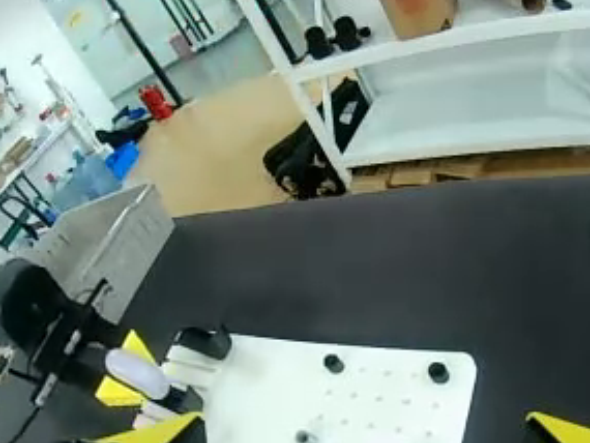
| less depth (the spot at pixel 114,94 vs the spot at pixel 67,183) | the spot at pixel 67,183 |
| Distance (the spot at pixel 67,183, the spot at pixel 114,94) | 2.53 metres |
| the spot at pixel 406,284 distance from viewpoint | 0.34 metres |
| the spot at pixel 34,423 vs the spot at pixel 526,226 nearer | the spot at pixel 526,226 |
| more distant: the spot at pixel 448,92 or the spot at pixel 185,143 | the spot at pixel 185,143 |
